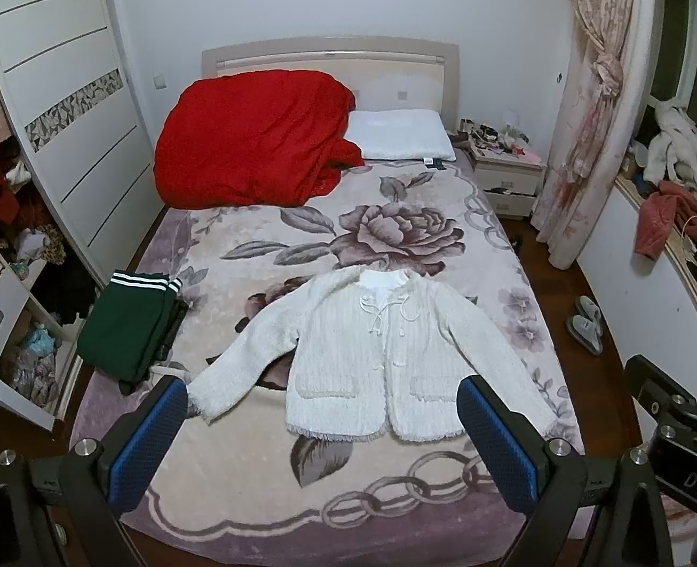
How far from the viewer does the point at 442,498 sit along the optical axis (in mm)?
650

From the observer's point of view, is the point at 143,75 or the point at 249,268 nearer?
the point at 249,268

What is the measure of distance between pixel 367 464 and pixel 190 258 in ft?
3.167

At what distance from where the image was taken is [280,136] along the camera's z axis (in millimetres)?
1381

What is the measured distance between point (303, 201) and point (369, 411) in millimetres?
912

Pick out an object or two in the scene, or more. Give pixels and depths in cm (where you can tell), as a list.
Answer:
- white fuzzy cardigan (372,351)
- red quilt (254,138): 136.4 cm
- flowered bed blanket (265,464): 71.6 cm

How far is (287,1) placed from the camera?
1.366 m

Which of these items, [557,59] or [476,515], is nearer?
[476,515]

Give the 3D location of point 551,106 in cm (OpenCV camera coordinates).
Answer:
(146.8, -123.4, 176.0)

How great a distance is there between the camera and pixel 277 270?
1.099 m

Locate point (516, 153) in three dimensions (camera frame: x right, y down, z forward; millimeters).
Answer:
(1110, -837, 1824)

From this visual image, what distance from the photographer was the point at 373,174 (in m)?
1.483

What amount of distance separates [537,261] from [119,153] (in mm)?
2888

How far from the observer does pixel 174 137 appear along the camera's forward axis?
132.0 centimetres

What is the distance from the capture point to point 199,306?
3.334 ft

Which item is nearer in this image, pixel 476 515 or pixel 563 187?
pixel 476 515

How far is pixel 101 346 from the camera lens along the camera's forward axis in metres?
0.855

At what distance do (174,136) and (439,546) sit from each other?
1.862m
